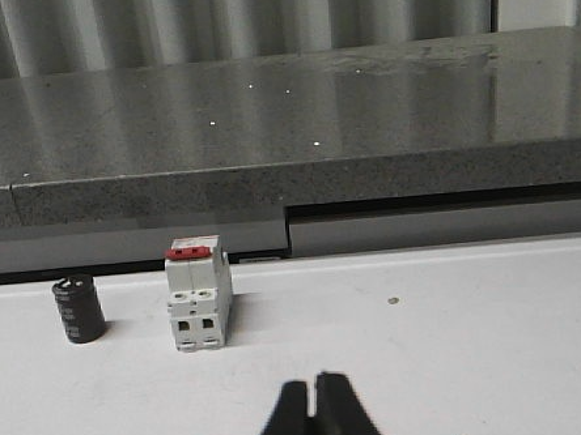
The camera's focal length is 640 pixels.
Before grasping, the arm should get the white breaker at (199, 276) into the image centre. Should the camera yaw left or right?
left
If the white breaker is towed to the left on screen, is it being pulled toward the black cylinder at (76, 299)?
yes
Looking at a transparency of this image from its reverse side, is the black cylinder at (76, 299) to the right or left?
right
